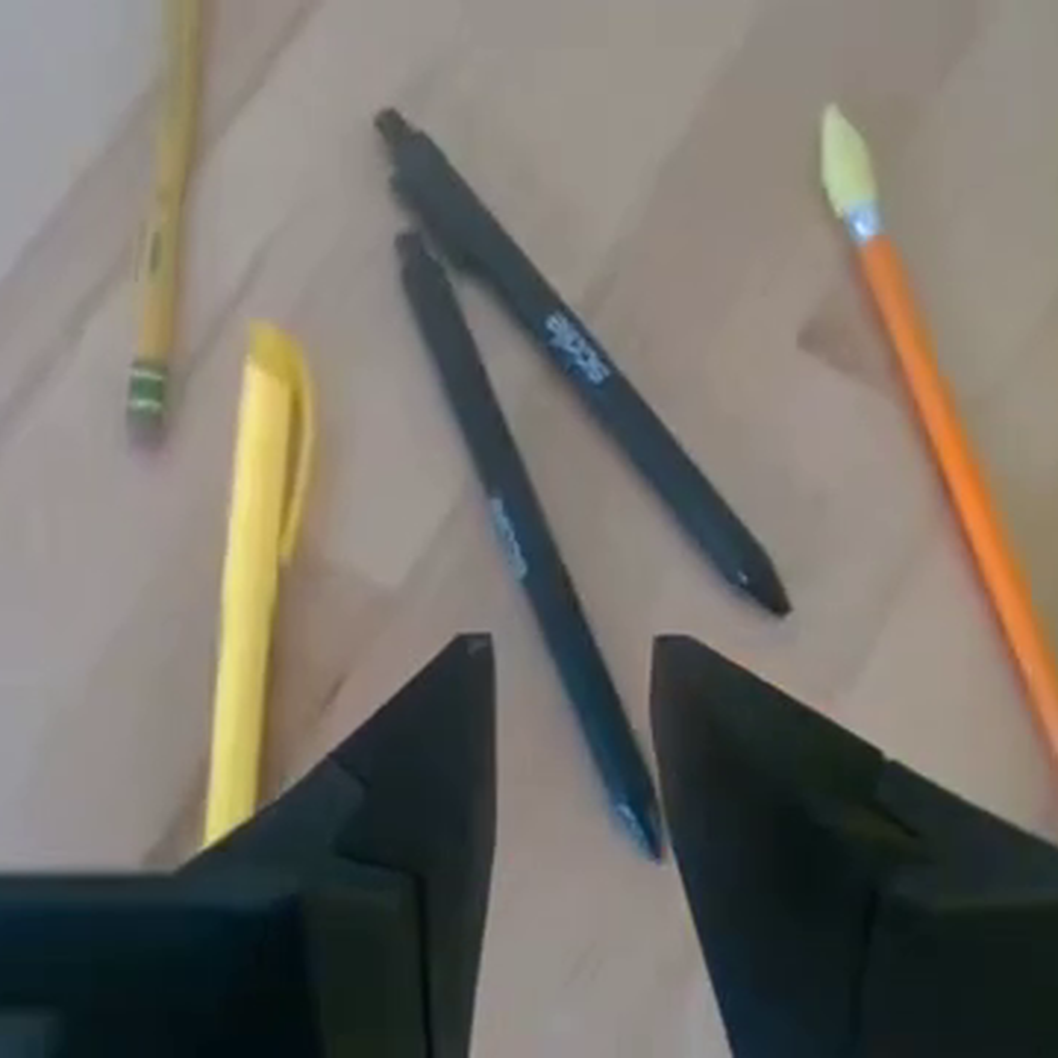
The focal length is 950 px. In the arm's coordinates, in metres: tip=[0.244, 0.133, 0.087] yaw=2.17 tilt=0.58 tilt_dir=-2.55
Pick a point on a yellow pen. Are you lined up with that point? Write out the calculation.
Yellow pen: pixel (248, 559)
Going straight down, the gripper lands at: (513, 712)
Gap right in the image ≈ -0.054 m
Gap up in the image ≈ 0.029 m
Image right, in the arm's axes = (cos(yaw), sin(yaw)) = (cos(2.17), sin(2.17)) = (-0.564, 0.826)
Image up, in the arm's axes = (-sin(yaw), cos(yaw)) = (-0.826, -0.564)
Move = gap right × image right + gap up × image up = -0.054 × (-0.564, 0.826) + 0.029 × (-0.826, -0.564) = (0.007, -0.061) m
New position = tip + move = (0.244, 0.133) + (0.007, -0.061) = (0.251, 0.072) m
Length of the move = √(0.007² + (-0.061)²) = 0.061 m
Lined up (within 0.02 m)? 0.061 ≥ 0.02, so no
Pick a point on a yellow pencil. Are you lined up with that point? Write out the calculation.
Yellow pencil: pixel (154, 204)
Going straight down, the gripper lands at: (513, 712)
Gap right in the image ≈ -0.082 m
Gap up in the image ≈ 0.113 m
Image right, in the arm's axes = (cos(yaw), sin(yaw)) = (cos(2.17), sin(2.17)) = (-0.564, 0.826)
Image up, in the arm's axes = (-sin(yaw), cos(yaw)) = (-0.826, -0.564)
Move = gap right × image right + gap up × image up = -0.082 × (-0.564, 0.826) + 0.113 × (-0.826, -0.564) = (-0.047, -0.131) m
New position = tip + move = (0.244, 0.133) + (-0.047, -0.131) = (0.197, 0.002) m
Length of the move = √((-0.047)² + (-0.131)²) = 0.139 m
Lined up (within 0.02 m)? 0.139 ≥ 0.02, so no
